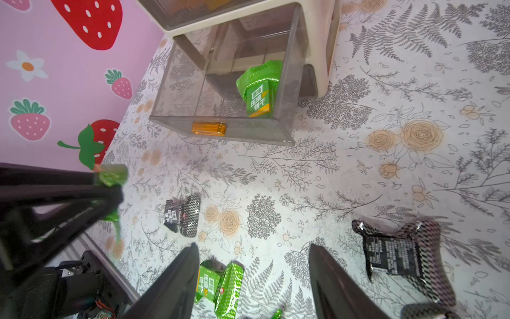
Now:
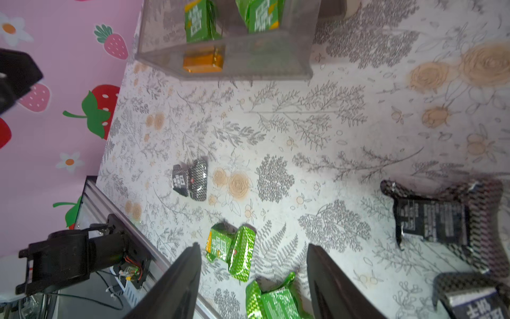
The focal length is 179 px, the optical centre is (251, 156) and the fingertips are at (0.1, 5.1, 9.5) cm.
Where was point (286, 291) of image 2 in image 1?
out of view
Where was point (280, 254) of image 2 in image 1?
[267, 291]
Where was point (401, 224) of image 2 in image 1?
[370, 258]
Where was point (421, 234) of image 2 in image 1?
[386, 267]
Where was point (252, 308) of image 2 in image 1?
out of view
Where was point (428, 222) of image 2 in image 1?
[390, 256]
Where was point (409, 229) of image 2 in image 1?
[376, 263]
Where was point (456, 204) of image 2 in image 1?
[408, 241]
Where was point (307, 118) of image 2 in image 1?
[292, 164]
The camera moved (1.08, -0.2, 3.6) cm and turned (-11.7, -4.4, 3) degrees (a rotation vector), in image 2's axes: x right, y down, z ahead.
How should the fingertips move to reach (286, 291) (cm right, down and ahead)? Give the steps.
In image 1: out of view, so can't triangulate
Estimated depth ≈ 20.7 cm
Right of the camera ≈ 4.1 cm
Down from the camera ≈ 14.6 cm
From the fingertips = (right, down, depth) - fingertips = (4.1, 14.6, 20.7) - (0.1, 5.1, 9.5) = (4.0, 9.5, 11.2) cm
Between the fingers? no
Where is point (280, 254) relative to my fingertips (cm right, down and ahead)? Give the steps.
In image 1: (267, 291)
Lens distortion: small, but non-square pixels can throw off triangulation
Estimated depth ≈ 23.5 cm
Right of the camera ≈ 3.9 cm
Down from the camera ≈ 11.9 cm
From the fingertips = (right, down, depth) - fingertips = (3.9, 11.9, 23.5) - (0.1, 5.1, 9.5) = (3.8, 6.8, 14.0) cm
Between the fingers? no
